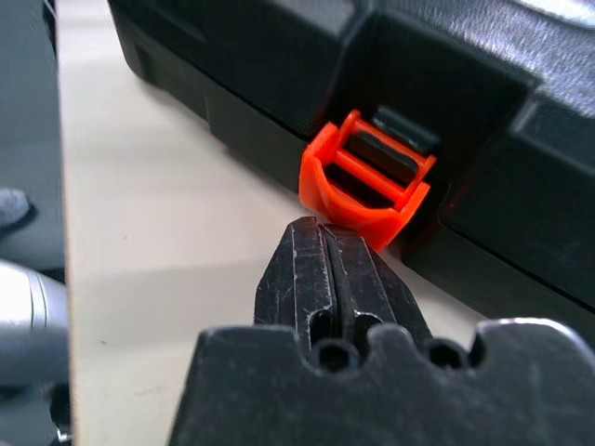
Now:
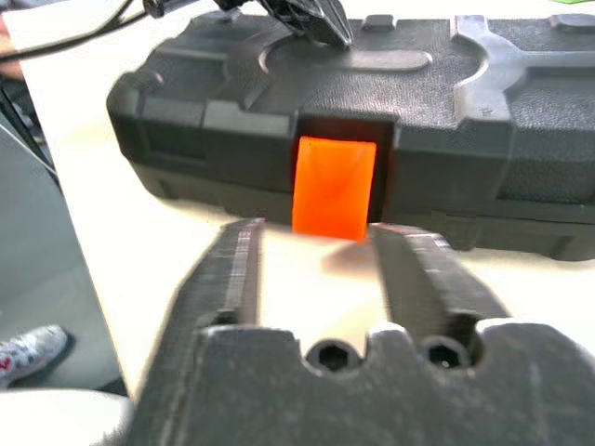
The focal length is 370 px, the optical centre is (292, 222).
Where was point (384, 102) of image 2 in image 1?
[521, 51]
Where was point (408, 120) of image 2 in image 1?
[558, 95]
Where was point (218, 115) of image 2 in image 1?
out of view
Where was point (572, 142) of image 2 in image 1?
out of view
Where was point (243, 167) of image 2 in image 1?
[251, 69]
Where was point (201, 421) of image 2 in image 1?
on the gripper
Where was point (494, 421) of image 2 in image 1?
on the gripper
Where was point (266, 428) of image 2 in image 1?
on the gripper
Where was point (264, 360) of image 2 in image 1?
on the gripper
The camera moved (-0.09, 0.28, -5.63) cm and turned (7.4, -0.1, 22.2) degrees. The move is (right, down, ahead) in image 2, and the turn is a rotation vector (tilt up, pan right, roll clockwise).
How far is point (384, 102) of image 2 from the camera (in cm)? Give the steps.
Same point in image 1: (521, 51)
Lens distortion: small
Corrected for the turn = (521, 51) rotated by (-7.4, 0.1, -22.2) degrees = (440, 37)
Disparity in y = 37 − 102 = -65 px
Pixels from centre = 37 − 222 = -185 px
Depth = (focal length × move down − pixels from centre × move ahead) / disparity = (370 × 0.28 − (-185) × (-5.63)) / (-65) = (103.6 − 1041.55) / (-65) = -937.95 / (-65) = 14.4 cm
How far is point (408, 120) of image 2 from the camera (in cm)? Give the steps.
Same point in image 1: (558, 95)
Lens distortion: small
Corrected for the turn = (558, 95) rotated by (-7.4, 0.1, -22.2) degrees = (490, 60)
Disparity in x = 490 − 408 = 82 px
Pixels from centre = 490 − 292 = 198 px
Depth = (focal length × move right − pixels from centre × move ahead) / disparity = (370 × (-0.09) − 198 × (-5.63)) / 82 = (-33.3 − (-1114.74)) / 82 = 1081.44 / 82 = 13.2 cm
